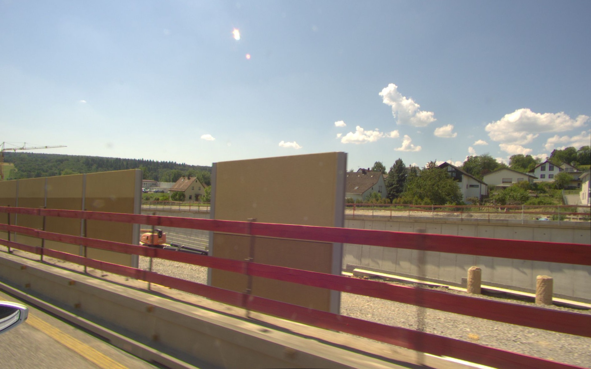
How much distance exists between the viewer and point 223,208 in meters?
10.8

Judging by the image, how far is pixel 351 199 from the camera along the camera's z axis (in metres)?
55.9

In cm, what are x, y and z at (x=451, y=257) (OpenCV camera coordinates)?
(1332, 556, 2586)

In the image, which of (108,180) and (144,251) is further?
(144,251)

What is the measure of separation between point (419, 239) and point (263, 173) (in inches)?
870

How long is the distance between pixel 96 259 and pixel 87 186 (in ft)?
12.4

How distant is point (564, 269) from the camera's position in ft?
72.0

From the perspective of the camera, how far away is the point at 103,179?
603 inches

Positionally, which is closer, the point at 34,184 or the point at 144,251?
the point at 34,184

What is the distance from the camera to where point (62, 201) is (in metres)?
17.9

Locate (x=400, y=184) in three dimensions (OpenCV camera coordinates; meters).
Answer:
(25.06, -1.38, 72.14)

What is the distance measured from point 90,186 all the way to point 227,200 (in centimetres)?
1005

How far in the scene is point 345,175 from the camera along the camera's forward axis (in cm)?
855

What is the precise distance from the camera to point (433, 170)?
2252 inches

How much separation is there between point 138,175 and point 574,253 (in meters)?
28.9

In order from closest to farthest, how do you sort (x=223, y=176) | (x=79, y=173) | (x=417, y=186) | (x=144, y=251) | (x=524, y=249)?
(x=223, y=176)
(x=79, y=173)
(x=524, y=249)
(x=144, y=251)
(x=417, y=186)

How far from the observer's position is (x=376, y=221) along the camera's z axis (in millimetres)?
29824

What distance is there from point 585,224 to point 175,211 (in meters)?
46.2

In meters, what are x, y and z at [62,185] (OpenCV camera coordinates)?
(-13.83, -0.26, 17.89)

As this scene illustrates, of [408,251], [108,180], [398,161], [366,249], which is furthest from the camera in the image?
[398,161]

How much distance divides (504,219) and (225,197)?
2840 cm

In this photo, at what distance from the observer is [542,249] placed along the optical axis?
22893mm

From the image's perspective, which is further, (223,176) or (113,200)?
(113,200)
